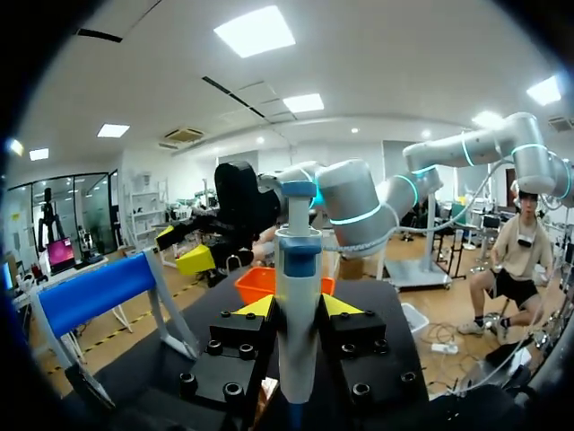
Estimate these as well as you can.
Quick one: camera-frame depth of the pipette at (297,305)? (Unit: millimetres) It's roughly 97 millimetres from the lens.
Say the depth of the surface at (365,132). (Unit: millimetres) It's about 4021 millimetres away.
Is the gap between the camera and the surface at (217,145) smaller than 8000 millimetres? yep
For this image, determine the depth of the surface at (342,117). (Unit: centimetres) Approximately 326.1 centimetres.
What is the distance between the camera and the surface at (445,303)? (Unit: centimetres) Roughly 138.8 centimetres from the viewpoint.
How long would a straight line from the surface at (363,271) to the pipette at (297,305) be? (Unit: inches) The distance is about 103.1 inches.
